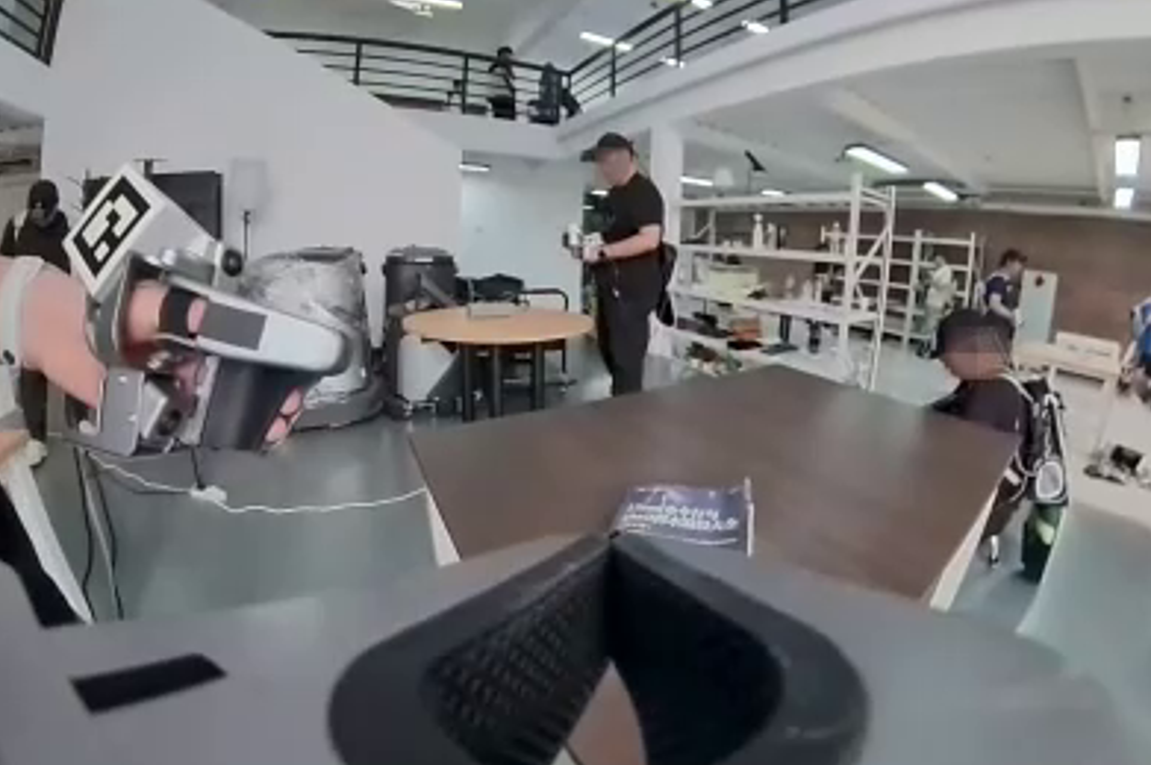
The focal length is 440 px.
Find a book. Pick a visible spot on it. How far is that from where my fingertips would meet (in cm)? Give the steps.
Where the fingertips would meet: at (582, 529), depth ≈ 10.7 cm
Book: at (681, 516), depth ≈ 56.9 cm
Ahead = object depth - fingertip depth = 56.9 - 10.7 = 46.2 cm
Right of the fingertips ≈ 10.4 cm
Down from the fingertips ≈ 21.3 cm
Total distance = √(ahead² + right² + down²) = √(46.2² + 10.4² + 21.3²) = 51.9 cm
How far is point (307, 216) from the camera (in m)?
3.424
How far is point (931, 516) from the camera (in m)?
0.596
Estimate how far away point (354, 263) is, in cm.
251.9
